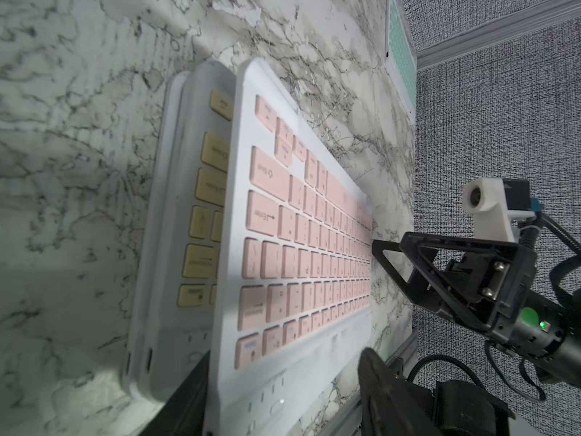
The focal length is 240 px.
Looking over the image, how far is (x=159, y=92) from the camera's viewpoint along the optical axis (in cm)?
11.8

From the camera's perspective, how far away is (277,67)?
0.631 ft

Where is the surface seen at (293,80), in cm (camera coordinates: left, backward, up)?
(-0.3, -20.9, 10.9)

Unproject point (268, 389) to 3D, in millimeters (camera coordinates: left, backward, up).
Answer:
(9, -99, -66)

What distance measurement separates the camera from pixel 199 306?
0.113 meters

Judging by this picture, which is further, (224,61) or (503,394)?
(503,394)

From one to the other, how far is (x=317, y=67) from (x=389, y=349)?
0.427 meters

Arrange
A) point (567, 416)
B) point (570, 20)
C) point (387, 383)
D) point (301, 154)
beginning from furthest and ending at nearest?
point (570, 20) > point (567, 416) > point (301, 154) > point (387, 383)

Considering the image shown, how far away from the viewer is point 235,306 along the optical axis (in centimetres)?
8.2

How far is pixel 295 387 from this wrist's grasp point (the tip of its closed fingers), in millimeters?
40

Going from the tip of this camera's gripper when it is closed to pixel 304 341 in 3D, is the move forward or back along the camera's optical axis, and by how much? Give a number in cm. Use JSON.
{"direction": "forward", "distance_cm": 4.0}

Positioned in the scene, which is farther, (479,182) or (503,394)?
(503,394)

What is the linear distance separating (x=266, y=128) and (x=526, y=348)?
27.3 centimetres

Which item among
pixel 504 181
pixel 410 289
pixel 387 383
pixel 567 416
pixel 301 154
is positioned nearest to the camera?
pixel 387 383

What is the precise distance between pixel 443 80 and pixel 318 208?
0.773m

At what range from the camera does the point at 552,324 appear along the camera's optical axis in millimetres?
201

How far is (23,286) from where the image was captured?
8.0cm

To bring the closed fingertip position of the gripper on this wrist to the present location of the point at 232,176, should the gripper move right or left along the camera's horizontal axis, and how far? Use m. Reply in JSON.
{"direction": "left", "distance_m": 0.019}

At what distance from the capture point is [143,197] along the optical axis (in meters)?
0.111

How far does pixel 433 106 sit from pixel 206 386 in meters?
0.840

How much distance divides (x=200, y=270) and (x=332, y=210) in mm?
104

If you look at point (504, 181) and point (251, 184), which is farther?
point (504, 181)

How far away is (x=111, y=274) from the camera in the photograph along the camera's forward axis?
0.100 meters

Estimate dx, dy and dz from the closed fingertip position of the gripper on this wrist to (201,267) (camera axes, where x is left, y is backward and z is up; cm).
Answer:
(4.0, -1.9, 3.0)

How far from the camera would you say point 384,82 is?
42.9cm

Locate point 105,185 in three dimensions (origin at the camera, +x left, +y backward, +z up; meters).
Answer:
(0.076, -0.099, 0.012)

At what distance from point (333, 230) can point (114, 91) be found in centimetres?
14.6
